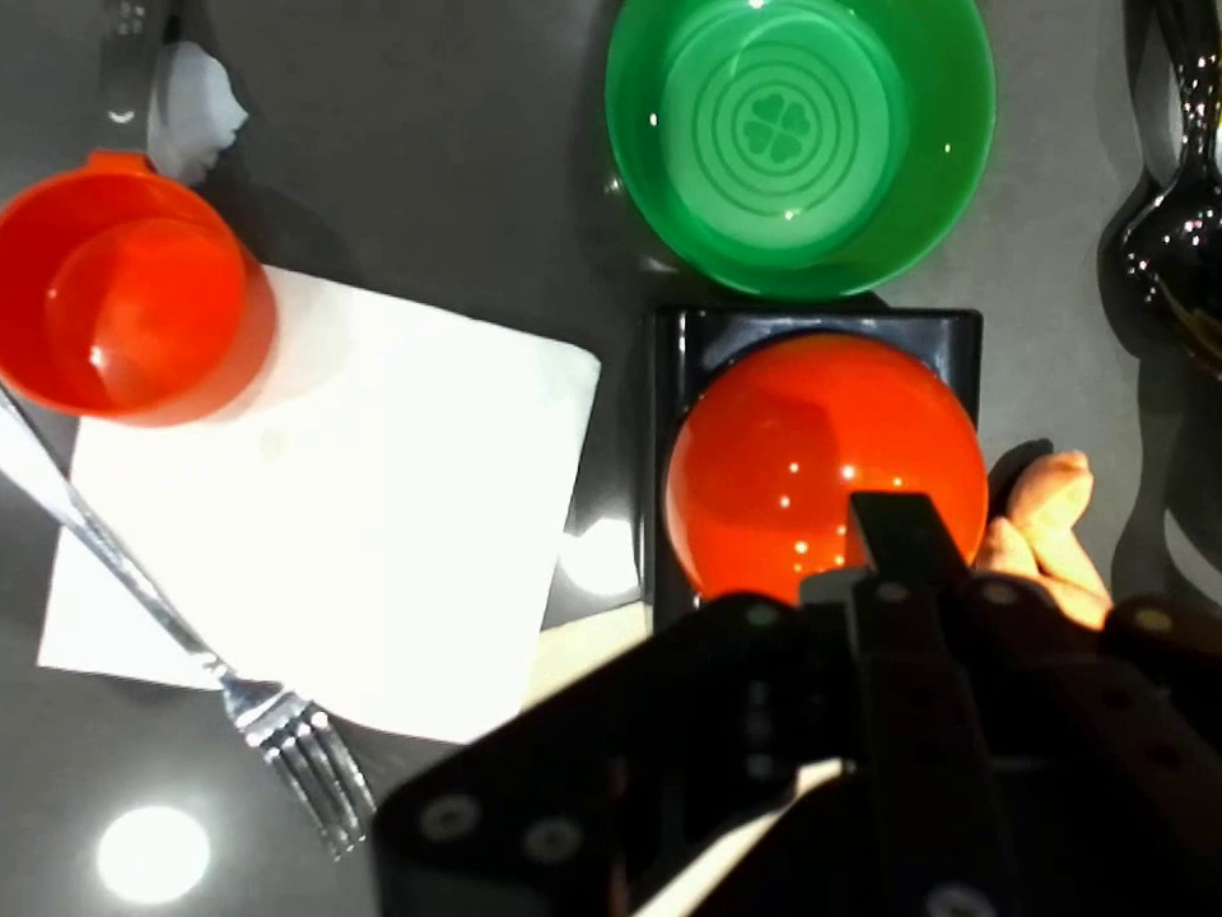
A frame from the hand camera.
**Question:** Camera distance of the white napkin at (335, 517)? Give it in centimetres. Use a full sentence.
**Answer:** The camera sees the white napkin at (335, 517) at a depth of 32.8 centimetres.

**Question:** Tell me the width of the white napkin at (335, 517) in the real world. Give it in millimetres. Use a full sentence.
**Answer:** The width across the white napkin at (335, 517) works out to 163 millimetres.

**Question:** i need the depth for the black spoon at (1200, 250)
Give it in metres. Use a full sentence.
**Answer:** Along the camera's viewing axis, the black spoon at (1200, 250) is 0.332 metres out.

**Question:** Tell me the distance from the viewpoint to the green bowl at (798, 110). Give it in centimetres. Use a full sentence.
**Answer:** The camera sees the green bowl at (798, 110) at a depth of 32.3 centimetres.

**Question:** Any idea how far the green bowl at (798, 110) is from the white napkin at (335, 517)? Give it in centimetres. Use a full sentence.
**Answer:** The green bowl at (798, 110) and the white napkin at (335, 517) sit about 21.5 centimetres from each other.

